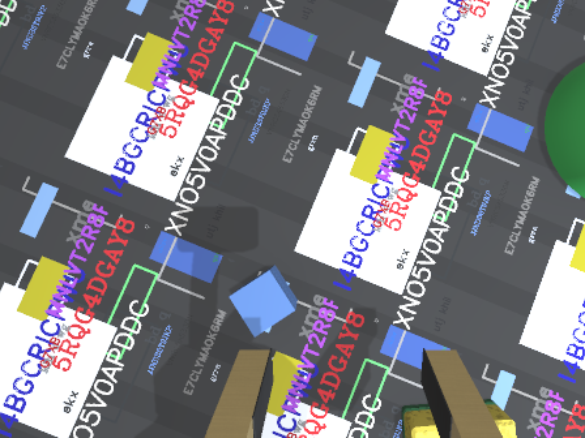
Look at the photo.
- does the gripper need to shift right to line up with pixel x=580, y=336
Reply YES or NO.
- YES
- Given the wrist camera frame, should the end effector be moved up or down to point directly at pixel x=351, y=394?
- down
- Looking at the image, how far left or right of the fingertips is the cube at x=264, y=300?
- 4.6 cm left
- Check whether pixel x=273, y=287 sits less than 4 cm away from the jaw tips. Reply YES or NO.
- NO
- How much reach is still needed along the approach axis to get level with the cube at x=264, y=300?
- 5.8 cm
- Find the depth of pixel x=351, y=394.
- 22.9 cm
